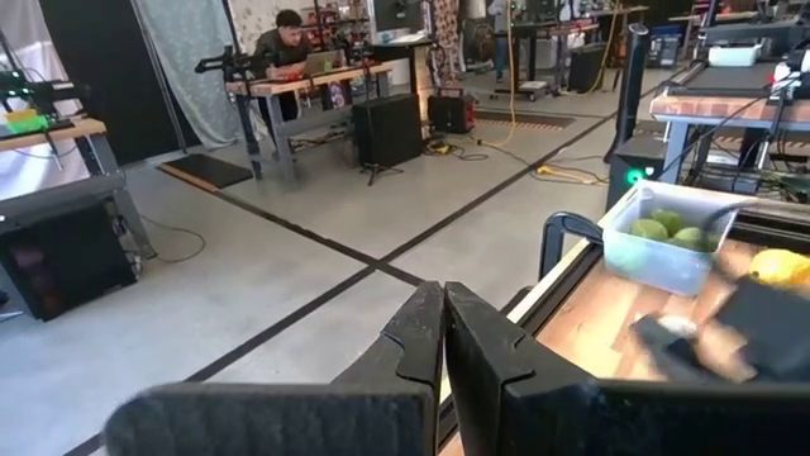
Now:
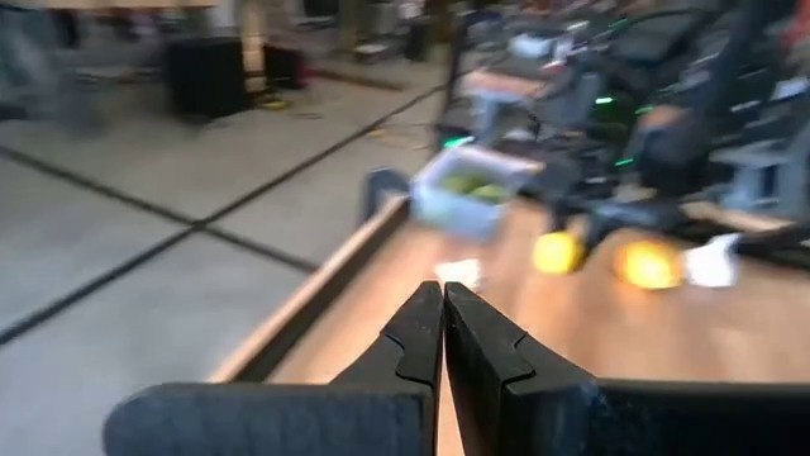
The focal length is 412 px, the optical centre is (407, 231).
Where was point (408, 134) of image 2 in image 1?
[578, 169]
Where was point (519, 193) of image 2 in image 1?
[731, 235]
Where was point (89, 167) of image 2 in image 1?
[296, 214]
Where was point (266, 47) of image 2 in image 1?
[430, 98]
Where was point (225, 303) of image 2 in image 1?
hidden
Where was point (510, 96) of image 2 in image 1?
[707, 117]
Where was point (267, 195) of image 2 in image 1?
[436, 235]
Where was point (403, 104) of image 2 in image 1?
[570, 137]
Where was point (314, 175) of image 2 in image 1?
[480, 214]
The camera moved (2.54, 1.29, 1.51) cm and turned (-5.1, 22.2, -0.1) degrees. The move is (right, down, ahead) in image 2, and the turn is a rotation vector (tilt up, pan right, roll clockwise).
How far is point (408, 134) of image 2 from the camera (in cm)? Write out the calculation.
In image 1: (578, 169)
Lens distortion: small
Without the rotation = (578, 169) rotated by (5.1, -22.2, 0.1) degrees = (411, 137)
Parallax in x = 411 - 408 = 3 px, too small to triangulate
Estimated depth: about 344.2 cm
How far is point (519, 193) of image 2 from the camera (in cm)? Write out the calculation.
In image 1: (731, 235)
Lens distortion: small
Without the rotation = (731, 235) rotated by (5.1, -22.2, 0.1) degrees = (525, 201)
Parallax in y = 201 - 193 = 8 px, too small to triangulate
Estimated depth: about 72.9 cm
